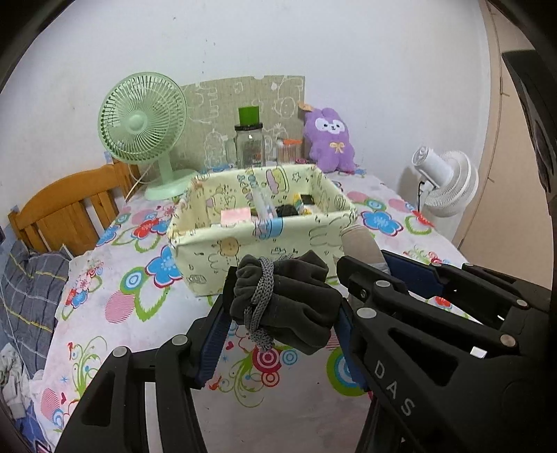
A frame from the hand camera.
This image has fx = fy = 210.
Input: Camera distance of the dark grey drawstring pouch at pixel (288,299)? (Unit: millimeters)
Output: Looks like 97 millimeters.
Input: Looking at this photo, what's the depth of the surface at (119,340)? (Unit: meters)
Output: Around 0.188 meters.
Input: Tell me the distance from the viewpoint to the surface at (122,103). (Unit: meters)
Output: It's roughly 0.273 meters from the lens.
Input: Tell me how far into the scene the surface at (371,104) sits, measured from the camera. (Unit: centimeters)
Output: It's roughly 58.1 centimeters from the lens.
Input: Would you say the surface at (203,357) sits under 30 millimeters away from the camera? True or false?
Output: False.
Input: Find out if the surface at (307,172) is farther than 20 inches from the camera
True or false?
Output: False.
